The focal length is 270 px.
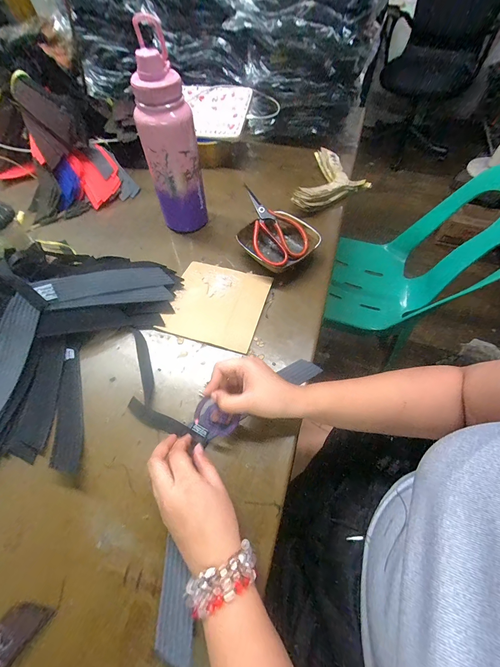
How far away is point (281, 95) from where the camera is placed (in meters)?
0.698

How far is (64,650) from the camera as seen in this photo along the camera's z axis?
25.5cm

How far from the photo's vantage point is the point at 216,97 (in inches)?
26.72

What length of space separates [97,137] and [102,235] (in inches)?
11.08

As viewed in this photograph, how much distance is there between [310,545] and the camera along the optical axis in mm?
365

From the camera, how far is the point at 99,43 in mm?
800

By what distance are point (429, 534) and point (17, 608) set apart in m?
0.386

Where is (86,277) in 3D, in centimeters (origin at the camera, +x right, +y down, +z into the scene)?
(-24.6, -8.4, 41.1)

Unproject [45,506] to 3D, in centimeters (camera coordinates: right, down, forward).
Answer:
(-23.6, 20.0, 31.6)

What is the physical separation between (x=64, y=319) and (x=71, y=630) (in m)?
0.353

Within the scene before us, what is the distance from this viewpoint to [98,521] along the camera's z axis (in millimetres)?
307

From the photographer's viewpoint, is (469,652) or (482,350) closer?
(469,652)

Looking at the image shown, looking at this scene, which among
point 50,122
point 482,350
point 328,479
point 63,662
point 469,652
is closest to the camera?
point 469,652

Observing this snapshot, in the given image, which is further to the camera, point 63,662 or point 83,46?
point 83,46

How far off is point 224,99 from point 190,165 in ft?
1.138

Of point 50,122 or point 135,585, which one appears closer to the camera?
point 135,585

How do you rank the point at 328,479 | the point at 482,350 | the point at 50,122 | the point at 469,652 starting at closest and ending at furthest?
the point at 469,652 < the point at 328,479 < the point at 50,122 < the point at 482,350

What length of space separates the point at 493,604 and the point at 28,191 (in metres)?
1.040

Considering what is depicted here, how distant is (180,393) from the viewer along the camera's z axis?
381mm

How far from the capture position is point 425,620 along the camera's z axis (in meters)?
0.165

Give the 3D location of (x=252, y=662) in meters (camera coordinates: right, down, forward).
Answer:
(0.002, 0.253, 0.211)

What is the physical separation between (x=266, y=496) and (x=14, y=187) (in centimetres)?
92.0

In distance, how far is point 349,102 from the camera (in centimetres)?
68.6
